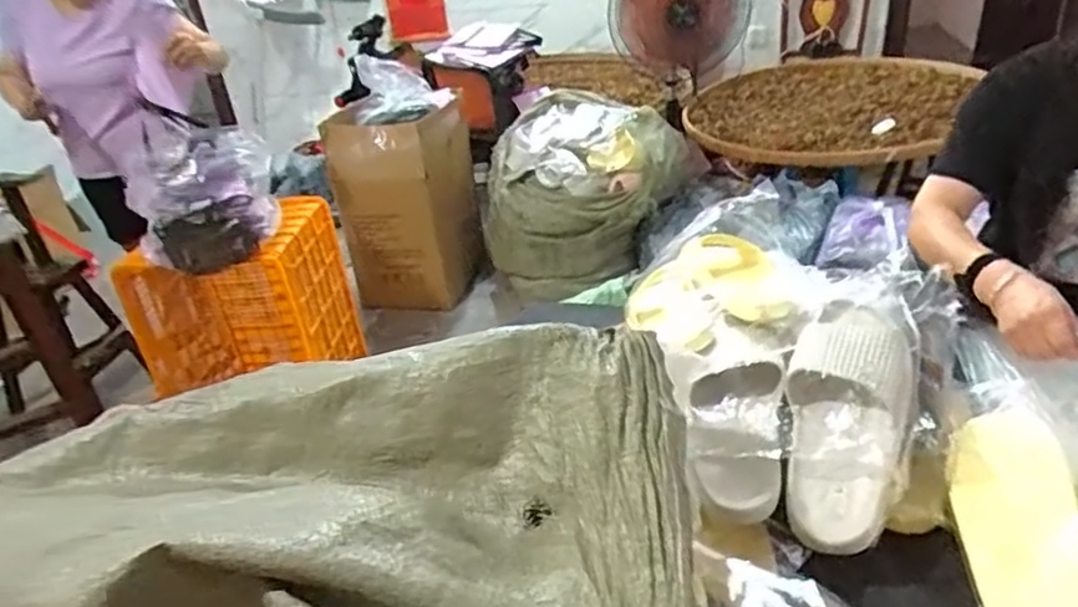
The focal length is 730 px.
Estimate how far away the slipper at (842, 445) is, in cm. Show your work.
Edge pixels: (850, 307), (850, 554)
Physical size across the line of sight ≈ 25.7 cm
Apparent size = 554 − 307 = 247 px
Distance = focal length × physical size ÷ apparent size = 730 × 25.7 ÷ 247 = 76.0 cm
